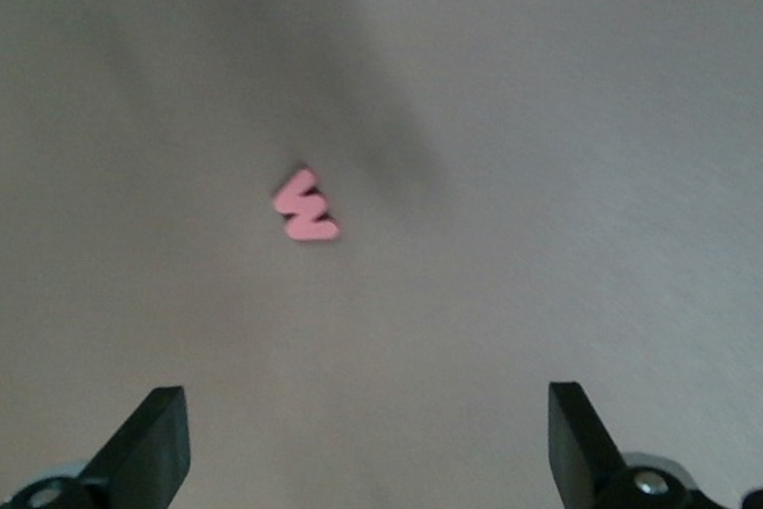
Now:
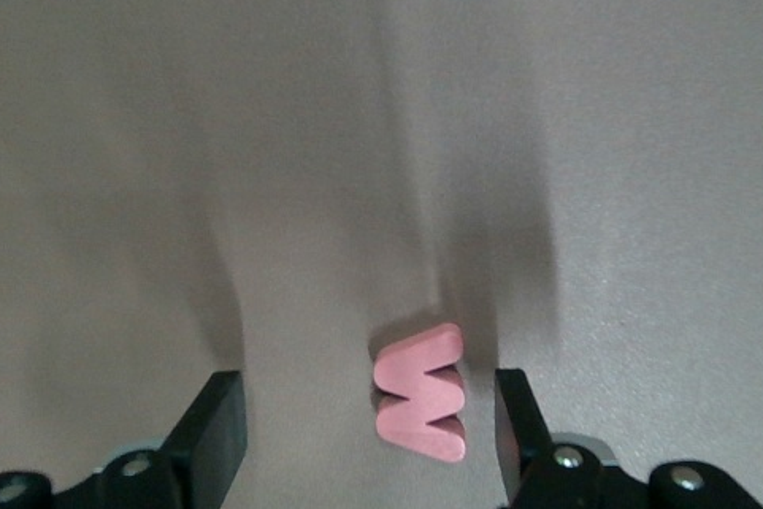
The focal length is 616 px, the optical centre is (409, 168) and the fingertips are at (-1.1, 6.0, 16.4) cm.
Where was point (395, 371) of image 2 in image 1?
[286, 201]
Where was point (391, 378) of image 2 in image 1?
[285, 205]
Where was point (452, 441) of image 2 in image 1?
[330, 227]
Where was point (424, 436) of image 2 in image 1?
[314, 229]
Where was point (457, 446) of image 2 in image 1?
[333, 229]
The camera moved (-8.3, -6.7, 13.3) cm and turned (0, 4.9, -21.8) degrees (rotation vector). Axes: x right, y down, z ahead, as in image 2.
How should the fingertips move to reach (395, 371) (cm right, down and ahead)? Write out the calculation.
Match in image 1: (286, 201)
Lens distortion: small
Corrected for the turn = (286, 201) rotated by (0, -4.9, 21.8) degrees = (228, 143)
Disparity in y = 143 - 371 = -228 px
Pixels from centre = 143 - 168 = -25 px
Depth = (focal length * move down - pixels from centre * move ahead) / disparity = (616 * (-6.7) - (-25) * 13.3) / (-228) = (-4127.2 - (-332.5)) / (-228) = -3794.7 / (-228) = 16.6 cm
Right of the camera = (x - centre x) * depth / focal length = (395 - 409) * 16.6 / 616 = -0.4 cm
Down from the camera = (y - centre y) * depth / focal length = (371 - 168) * 16.6 / 616 = 5.5 cm
From the fingertips = (right, down, depth) - fingertips = (-0.4, 5.5, 16.6) - (-1.1, 6.0, 16.4) = (0.7, -0.5, 0.2) cm
Would closing now pinch that exact spot? yes
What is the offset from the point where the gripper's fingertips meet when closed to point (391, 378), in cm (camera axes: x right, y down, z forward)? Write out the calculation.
Match in image 1: (285, 205)
Lens distortion: small
Corrected for the turn = (285, 205) rotated by (0, -4.9, 21.8) degrees = (225, 146)
Disparity in y = 146 - 378 = -232 px
Pixels from centre = 146 - 168 = -22 px
Depth = (focal length * move down - pixels from centre * move ahead) / disparity = (616 * (-6.7) - (-22) * 13.3) / (-232) = (-4127.2 - (-292.6)) / (-232) = -3834.6 / (-232) = 16.5 cm
Right of the camera = (x - centre x) * depth / focal length = (391 - 409) * 16.5 / 616 = -0.5 cm
Down from the camera = (y - centre y) * depth / focal length = (378 - 168) * 16.5 / 616 = 5.6 cm
From the fingertips = (right, down, depth) - fingertips = (-0.5, 5.6, 16.5) - (-1.1, 6.0, 16.4) = (0.6, -0.4, 0.1) cm
Would closing now pinch that exact spot? yes
